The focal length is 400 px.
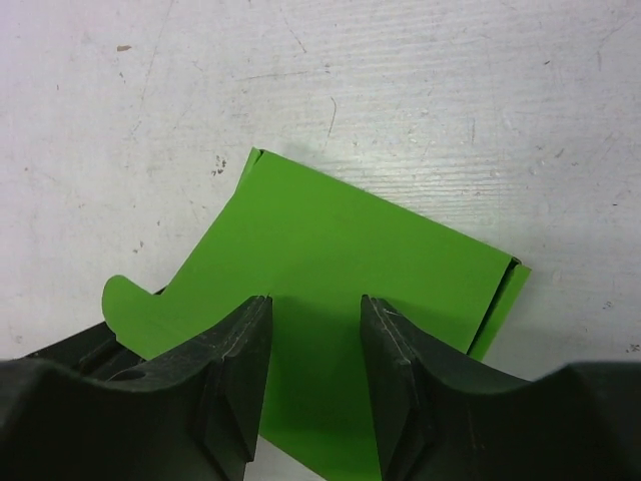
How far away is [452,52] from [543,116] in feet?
0.161

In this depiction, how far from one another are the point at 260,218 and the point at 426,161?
0.080 meters

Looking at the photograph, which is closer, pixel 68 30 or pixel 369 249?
pixel 369 249

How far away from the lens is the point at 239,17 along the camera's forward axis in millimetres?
220

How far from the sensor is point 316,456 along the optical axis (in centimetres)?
14.1

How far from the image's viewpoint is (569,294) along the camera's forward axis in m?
0.161

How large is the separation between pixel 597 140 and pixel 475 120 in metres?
0.048

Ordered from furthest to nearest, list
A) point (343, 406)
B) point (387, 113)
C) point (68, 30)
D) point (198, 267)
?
1. point (68, 30)
2. point (387, 113)
3. point (198, 267)
4. point (343, 406)

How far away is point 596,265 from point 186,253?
0.207 meters

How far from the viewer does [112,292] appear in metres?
0.166

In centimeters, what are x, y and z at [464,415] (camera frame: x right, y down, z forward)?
(2.0, 2.4, 5.4)

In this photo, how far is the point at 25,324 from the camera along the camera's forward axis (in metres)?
0.297

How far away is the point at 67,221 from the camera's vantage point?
27.7 cm

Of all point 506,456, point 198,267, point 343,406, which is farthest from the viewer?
point 198,267

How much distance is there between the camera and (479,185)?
6.84 inches

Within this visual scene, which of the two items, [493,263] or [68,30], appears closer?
[493,263]

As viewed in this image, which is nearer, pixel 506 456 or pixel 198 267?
pixel 506 456

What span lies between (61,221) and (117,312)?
0.160 meters

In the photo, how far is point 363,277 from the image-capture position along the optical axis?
0.157 m

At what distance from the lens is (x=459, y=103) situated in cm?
17.6

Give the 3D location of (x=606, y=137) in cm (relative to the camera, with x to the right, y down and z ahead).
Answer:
(11.5, -4.0, 15.5)

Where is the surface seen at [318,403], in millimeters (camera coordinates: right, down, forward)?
(0, 61, 146)

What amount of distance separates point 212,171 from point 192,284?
0.087 metres
